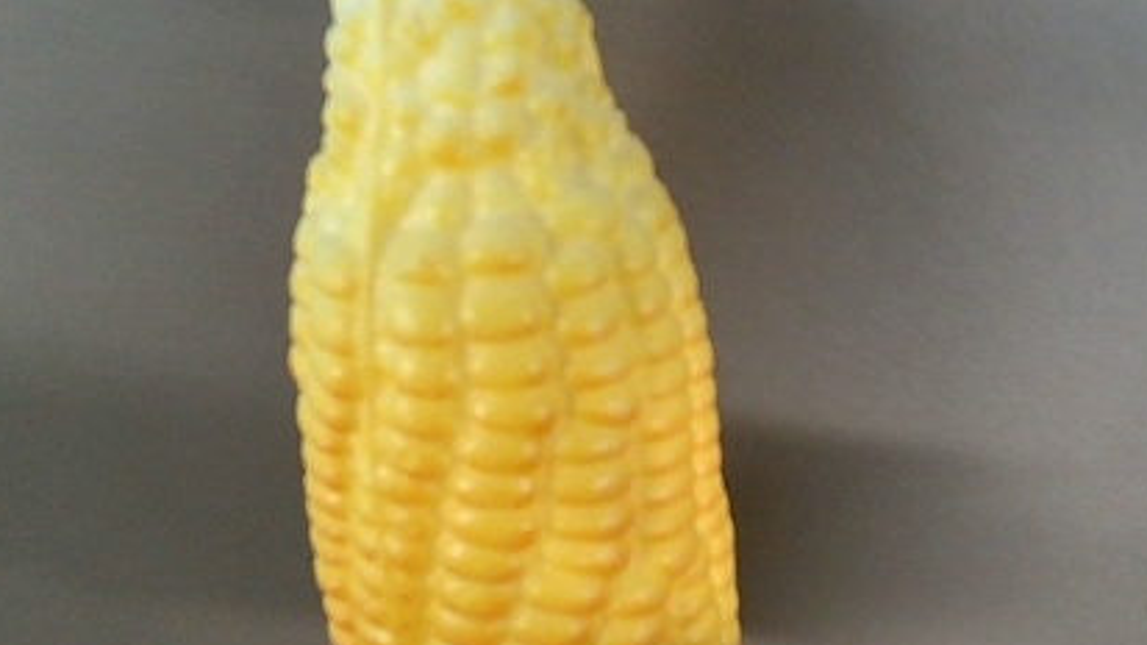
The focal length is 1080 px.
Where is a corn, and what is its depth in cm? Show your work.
Location: (523, 543)
Endpoints: (299, 412), (712, 361)
Size in the image = √((712 − 299)² + (412 − 361)²) = 416 px
Physical size ≈ 4.0 cm
Distance from the camera = focal length × physical size / size in the image = 1080 × 4.0 / 416 = 10.4 cm
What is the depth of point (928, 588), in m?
0.163
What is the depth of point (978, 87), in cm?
13.0
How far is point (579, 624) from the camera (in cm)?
10.1
